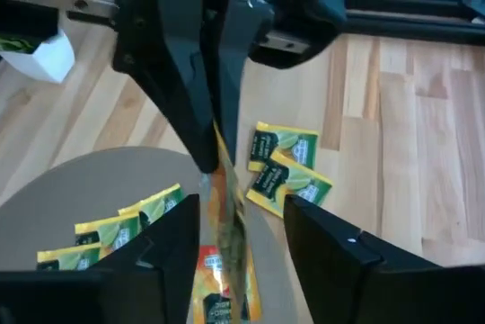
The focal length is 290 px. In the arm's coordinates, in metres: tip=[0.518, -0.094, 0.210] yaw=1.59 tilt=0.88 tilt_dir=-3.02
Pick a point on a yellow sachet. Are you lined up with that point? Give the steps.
Yellow sachet: pixel (285, 179)
Going straight down, the gripper lands at: (256, 283)
Error right in the picture ≈ 0.038 m
Error up in the picture ≈ 0.109 m
Picture right, in the arm's axes = (cos(yaw), sin(yaw)) = (cos(1.59), sin(1.59)) = (-0.019, 1.000)
Picture up, in the arm's axes = (-sin(yaw), cos(yaw)) = (-1.000, -0.019)
Move = error right × picture right + error up × picture up = 0.038 × (-0.019, 1.000) + 0.109 × (-1.000, -0.019) = (-0.110, 0.036) m
New position = tip + move = (0.518, -0.094) + (-0.110, 0.036) = (0.408, -0.058) m
Distance to move = √((-0.110)² + 0.036²) = 0.116 m
Lined up (within 0.02 m)? 0.116 ≥ 0.02, so no
